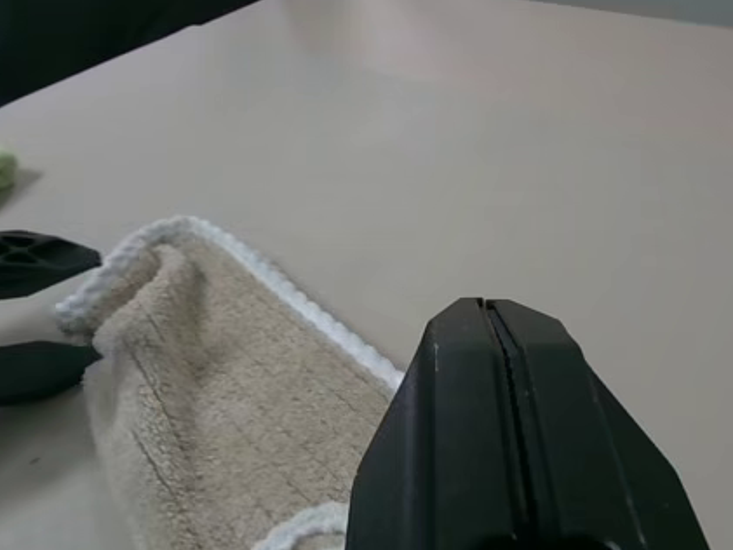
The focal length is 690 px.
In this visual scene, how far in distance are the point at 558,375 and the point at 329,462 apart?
6.08 inches

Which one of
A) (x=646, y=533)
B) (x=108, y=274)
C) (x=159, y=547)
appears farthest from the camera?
(x=108, y=274)

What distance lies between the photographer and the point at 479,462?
0.062m

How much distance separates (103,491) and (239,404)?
2.06 inches

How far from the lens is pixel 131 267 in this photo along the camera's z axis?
31.9cm

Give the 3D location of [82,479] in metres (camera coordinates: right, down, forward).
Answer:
(-0.098, 0.071, 0.246)

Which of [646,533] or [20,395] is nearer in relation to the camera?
[646,533]

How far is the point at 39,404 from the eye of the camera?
0.279 meters

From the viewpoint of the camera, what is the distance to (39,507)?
0.799 ft

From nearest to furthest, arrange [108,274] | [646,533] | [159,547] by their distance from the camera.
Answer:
[646,533] < [159,547] < [108,274]

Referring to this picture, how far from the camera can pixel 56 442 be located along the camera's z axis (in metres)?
0.263

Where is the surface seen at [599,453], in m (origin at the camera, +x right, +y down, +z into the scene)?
(0.022, 0.017, 0.063)

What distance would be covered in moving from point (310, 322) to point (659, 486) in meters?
0.221

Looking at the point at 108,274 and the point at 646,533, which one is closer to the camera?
the point at 646,533

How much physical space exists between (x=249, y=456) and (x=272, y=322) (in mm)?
69

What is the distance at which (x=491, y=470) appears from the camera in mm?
61

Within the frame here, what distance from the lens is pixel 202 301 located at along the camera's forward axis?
0.975 ft

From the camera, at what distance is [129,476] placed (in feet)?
0.768

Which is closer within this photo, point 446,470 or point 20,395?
point 446,470

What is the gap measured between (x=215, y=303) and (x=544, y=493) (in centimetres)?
24.9

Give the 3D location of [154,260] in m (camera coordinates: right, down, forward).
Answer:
(-0.098, -0.007, 0.326)

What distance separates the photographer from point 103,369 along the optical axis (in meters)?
0.277
